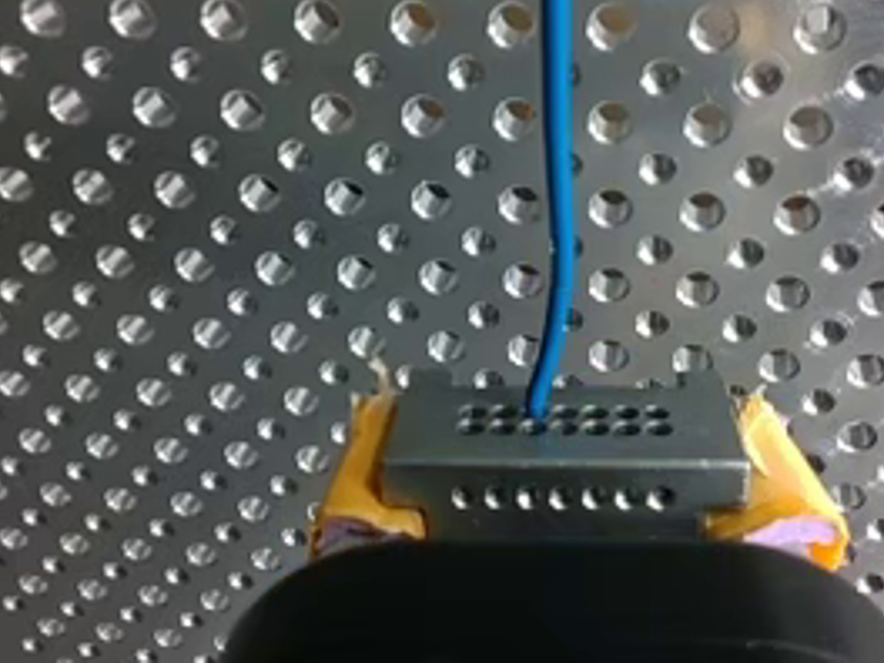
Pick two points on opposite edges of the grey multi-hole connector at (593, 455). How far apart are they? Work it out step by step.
True span ≈ 4.0 cm
Endpoints: (386, 455), (745, 455)
Span in the image = 745 − 386 = 359 px
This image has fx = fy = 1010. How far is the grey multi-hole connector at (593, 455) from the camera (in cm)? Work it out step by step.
Distance from the camera = focal length × true span / span in the image = 1010 × 4.0 / 359 = 11.3 cm
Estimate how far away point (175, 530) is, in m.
0.30
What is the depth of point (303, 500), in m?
0.28
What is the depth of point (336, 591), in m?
0.08
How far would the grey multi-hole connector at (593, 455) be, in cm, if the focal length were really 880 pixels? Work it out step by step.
Distance from the camera = focal length × true span / span in the image = 880 × 4.0 / 359 = 9.8 cm
